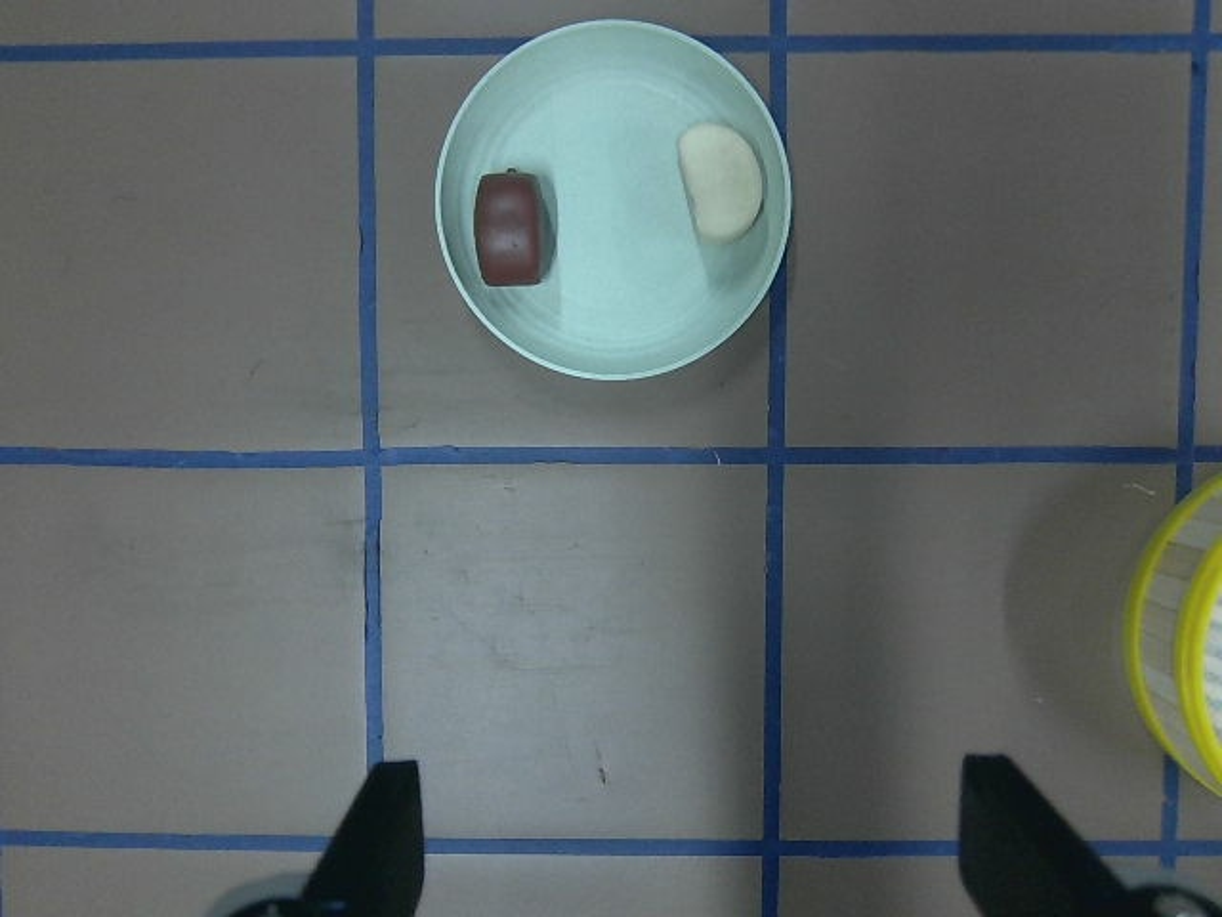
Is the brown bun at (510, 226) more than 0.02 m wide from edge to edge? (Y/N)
Y.
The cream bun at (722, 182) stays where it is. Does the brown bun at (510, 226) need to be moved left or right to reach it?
right
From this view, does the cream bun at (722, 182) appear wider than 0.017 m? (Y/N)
Y.
